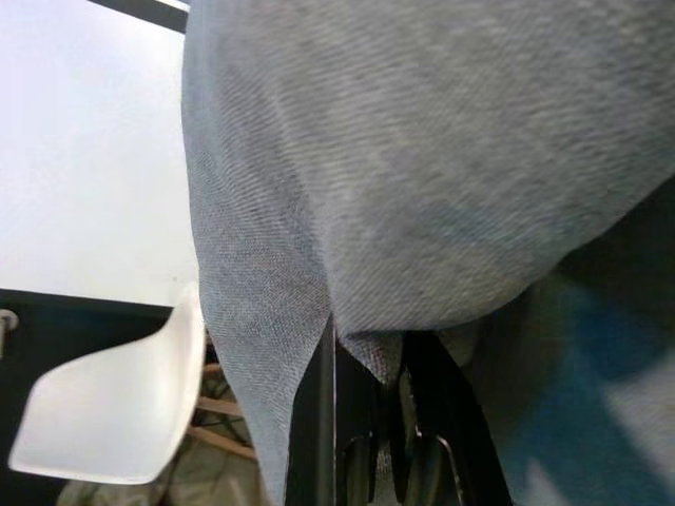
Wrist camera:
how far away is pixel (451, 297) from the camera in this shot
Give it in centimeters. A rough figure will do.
Close to 7 cm.
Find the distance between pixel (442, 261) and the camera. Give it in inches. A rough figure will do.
I'd estimate 3 in.
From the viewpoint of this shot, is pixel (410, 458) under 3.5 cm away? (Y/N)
N
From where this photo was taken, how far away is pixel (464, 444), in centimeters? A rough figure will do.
Roughly 7 cm.
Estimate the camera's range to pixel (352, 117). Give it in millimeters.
Maybe 68 mm.
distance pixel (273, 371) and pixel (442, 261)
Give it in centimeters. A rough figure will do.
Around 8 cm.
